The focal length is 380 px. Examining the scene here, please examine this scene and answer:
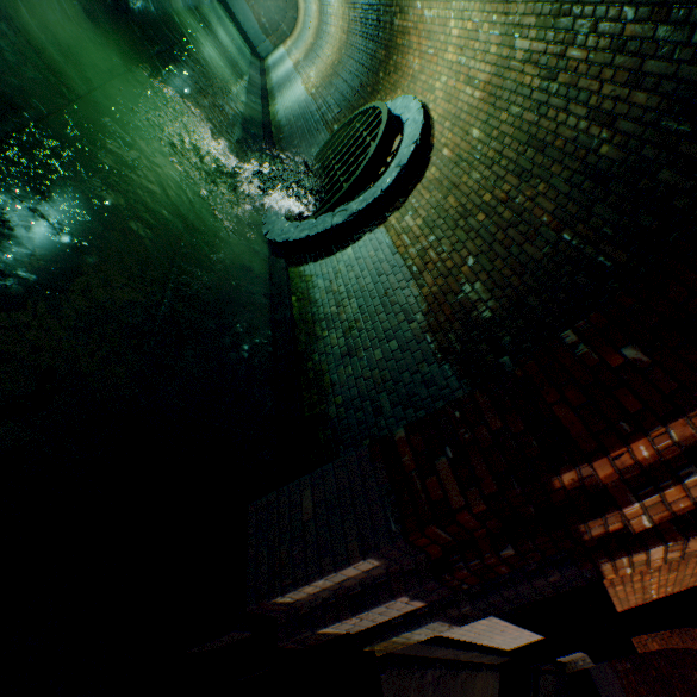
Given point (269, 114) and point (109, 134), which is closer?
point (109, 134)

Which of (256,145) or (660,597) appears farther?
(256,145)

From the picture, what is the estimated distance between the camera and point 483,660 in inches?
196

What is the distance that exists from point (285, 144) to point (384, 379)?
951cm

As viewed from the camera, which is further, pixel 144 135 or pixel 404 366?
pixel 144 135

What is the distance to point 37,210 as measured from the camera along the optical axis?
3267mm

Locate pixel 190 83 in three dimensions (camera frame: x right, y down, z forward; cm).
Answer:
(-389, -654, 944)

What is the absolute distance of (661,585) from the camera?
4362 mm

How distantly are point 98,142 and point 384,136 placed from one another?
3723 mm

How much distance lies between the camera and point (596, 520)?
192 centimetres

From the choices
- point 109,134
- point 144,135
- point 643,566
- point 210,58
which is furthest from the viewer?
point 210,58

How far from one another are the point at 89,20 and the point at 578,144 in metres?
6.96

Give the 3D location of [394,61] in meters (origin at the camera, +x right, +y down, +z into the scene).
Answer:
(0.96, -5.85, 7.63)

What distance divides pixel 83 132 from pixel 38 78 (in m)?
0.57

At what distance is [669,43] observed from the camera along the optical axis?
2.46 m

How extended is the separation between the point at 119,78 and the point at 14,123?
3.58 metres

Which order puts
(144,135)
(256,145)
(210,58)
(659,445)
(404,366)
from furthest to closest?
(210,58) → (256,145) → (144,135) → (404,366) → (659,445)

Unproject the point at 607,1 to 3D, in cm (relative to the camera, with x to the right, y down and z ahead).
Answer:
(201, -270, 285)

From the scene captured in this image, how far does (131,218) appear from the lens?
439cm

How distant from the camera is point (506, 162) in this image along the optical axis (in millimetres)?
4051

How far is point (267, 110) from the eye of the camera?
576 inches

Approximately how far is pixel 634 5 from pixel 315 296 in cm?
405

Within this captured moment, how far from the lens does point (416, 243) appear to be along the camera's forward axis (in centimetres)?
468
